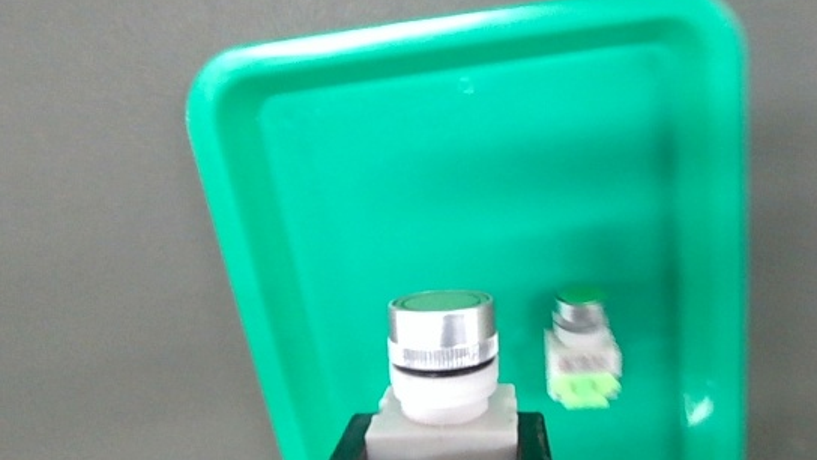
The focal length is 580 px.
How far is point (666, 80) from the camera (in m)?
0.29
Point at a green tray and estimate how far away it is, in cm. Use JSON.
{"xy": [518, 154], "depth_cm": 30.7}
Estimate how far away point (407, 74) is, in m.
0.29
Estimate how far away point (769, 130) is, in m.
0.30
